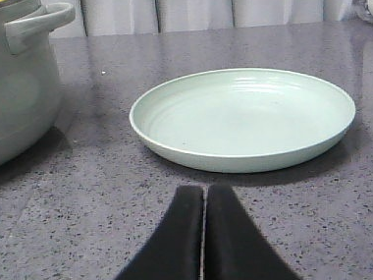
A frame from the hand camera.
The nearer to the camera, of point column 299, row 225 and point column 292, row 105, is point column 299, row 225.
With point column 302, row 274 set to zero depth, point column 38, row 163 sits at 0.145 metres.
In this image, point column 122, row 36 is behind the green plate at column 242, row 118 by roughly 0.367 metres.
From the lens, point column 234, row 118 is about 0.461 metres away.
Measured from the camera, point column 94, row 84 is 0.610 metres away.
